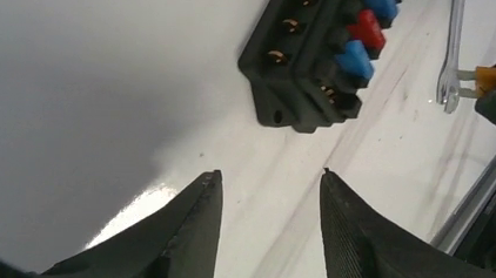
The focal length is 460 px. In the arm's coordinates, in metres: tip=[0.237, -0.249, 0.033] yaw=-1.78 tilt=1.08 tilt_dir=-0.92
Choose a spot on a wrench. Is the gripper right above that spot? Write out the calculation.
Wrench: at (449, 87)
Spot straight below the gripper: (196, 164)
Error right in the picture ≈ 0.248 m
Error up in the picture ≈ 0.015 m
Picture right, in the arm's axes = (cos(yaw), sin(yaw)) = (cos(-1.78), sin(-1.78)) = (-0.208, -0.978)
Picture up, in the arm's axes = (-sin(yaw), cos(yaw)) = (0.978, -0.208)
Move = error right × picture right + error up × picture up = 0.248 × (-0.208, -0.978) + 0.015 × (0.978, -0.208) = (-0.037, -0.246) m
Target = tip + move = (0.237, -0.249) + (-0.037, -0.246) = (0.200, -0.495) m
Length of the move = √((-0.037)² + (-0.246)²) = 0.249 m
Lined up (within 0.02 m)? 0.249 ≥ 0.02, so no
